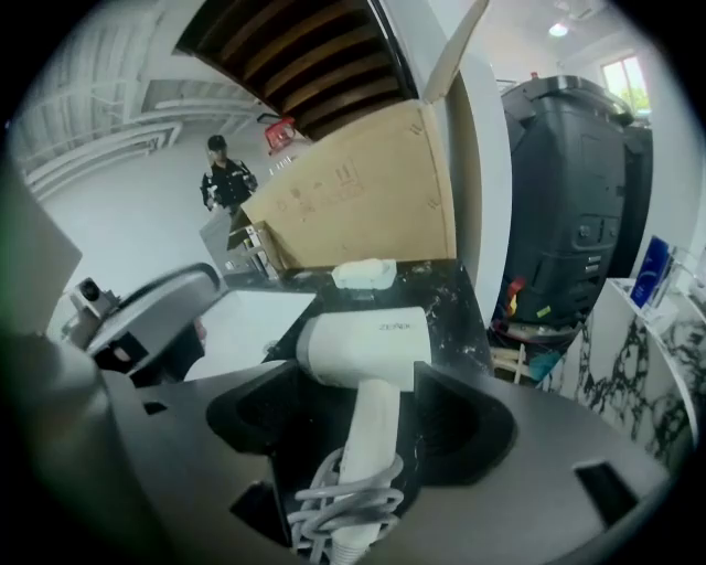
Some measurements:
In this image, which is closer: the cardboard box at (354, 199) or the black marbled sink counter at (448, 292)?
black marbled sink counter
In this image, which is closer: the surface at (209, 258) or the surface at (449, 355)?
surface at (449, 355)
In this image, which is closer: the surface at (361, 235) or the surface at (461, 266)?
surface at (461, 266)
